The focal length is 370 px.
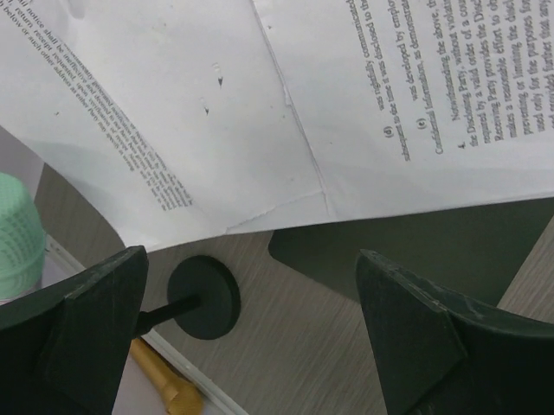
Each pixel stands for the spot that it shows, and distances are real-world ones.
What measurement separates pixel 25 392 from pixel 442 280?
1.188ft

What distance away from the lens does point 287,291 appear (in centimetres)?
43.9

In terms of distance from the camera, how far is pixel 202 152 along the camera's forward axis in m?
0.179

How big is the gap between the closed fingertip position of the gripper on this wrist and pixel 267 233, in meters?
0.299

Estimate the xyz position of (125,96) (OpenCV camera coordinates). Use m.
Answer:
(-0.072, -0.053, 0.174)

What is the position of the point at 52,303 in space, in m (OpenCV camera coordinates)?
(-0.052, 0.022, 0.084)

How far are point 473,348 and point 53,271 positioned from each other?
71.7 centimetres

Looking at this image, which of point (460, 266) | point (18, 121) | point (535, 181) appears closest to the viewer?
point (535, 181)

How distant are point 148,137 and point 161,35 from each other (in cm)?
4.9

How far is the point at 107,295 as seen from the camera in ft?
0.351

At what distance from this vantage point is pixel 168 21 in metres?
0.153

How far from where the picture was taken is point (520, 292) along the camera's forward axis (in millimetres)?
341

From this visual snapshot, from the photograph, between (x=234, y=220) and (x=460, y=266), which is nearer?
(x=234, y=220)

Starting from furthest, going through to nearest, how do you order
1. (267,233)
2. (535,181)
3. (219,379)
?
(219,379) > (267,233) > (535,181)

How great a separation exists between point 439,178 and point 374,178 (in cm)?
2.4

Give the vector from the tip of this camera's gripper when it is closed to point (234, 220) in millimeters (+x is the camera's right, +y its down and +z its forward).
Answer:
(-11, -12, 46)

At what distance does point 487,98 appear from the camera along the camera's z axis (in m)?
0.131

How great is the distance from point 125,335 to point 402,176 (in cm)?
11.9

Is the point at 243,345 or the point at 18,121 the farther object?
the point at 243,345

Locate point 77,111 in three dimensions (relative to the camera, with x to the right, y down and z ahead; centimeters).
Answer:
(-10.1, -4.9, 18.4)

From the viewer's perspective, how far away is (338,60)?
13.8 cm

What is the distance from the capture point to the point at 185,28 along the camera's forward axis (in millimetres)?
152

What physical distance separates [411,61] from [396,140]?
0.094 ft

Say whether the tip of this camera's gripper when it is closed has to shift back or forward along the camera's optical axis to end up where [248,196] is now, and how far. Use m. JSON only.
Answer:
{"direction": "forward", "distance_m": 0.036}

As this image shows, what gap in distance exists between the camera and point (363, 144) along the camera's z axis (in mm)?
151

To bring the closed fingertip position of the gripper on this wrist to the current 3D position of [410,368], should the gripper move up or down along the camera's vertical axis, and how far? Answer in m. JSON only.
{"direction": "down", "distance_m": 0.023}

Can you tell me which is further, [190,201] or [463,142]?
[190,201]
